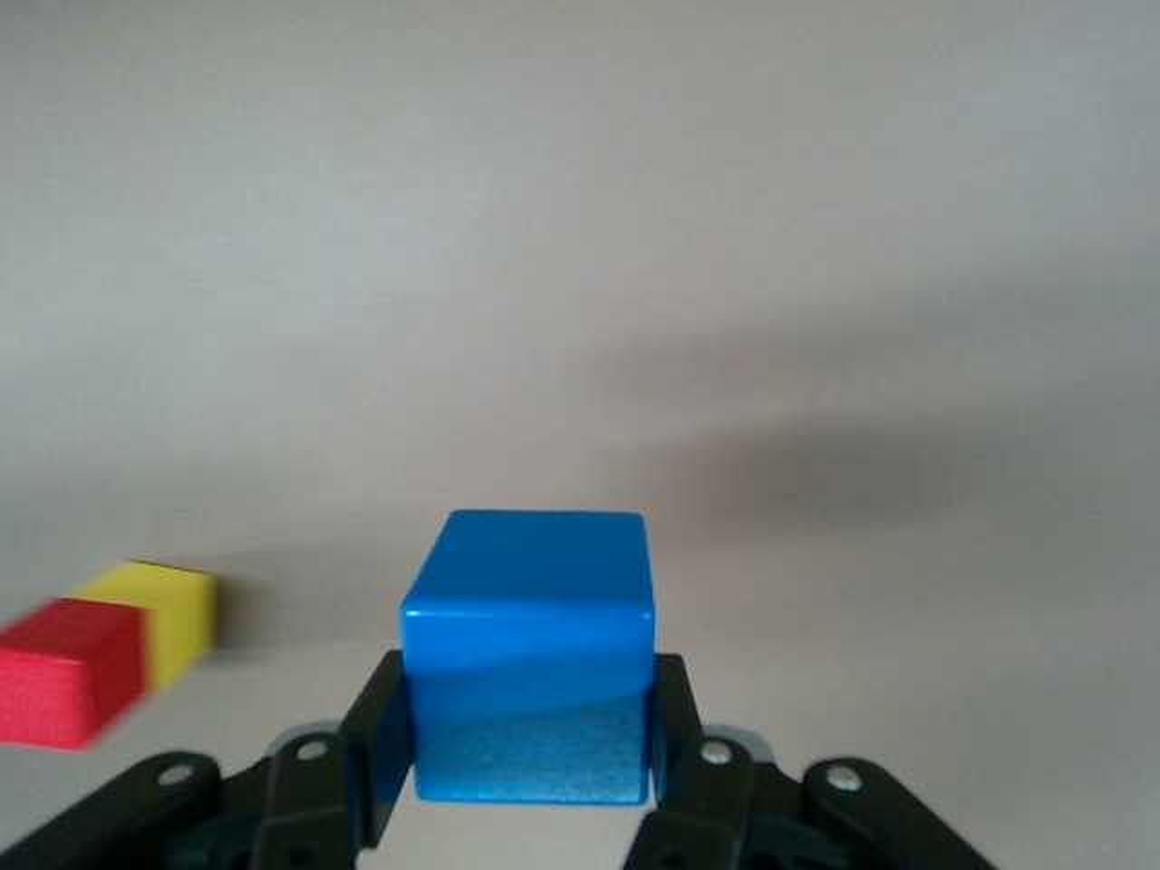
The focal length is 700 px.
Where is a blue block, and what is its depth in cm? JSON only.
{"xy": [530, 615], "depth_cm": 13.2}
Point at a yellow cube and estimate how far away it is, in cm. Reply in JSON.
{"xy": [178, 602], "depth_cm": 37.2}
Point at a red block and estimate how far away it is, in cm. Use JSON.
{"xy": [75, 653], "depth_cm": 29.8}
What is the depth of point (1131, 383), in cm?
34.1
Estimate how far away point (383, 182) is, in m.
0.349
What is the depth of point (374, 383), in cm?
37.2
